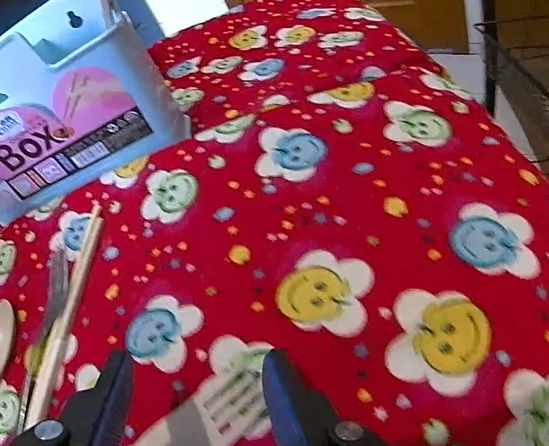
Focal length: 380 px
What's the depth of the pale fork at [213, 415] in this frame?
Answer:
Roughly 0.130 meters
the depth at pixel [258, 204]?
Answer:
Roughly 0.194 meters
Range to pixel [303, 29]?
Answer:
Roughly 0.335 meters
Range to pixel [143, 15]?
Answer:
Roughly 1.239 meters
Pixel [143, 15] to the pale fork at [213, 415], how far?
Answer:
Roughly 1.483 meters
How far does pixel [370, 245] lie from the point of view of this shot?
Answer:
Roughly 0.156 meters
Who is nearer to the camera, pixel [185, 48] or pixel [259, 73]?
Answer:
Pixel [259, 73]
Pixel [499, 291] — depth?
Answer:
Roughly 0.123 meters
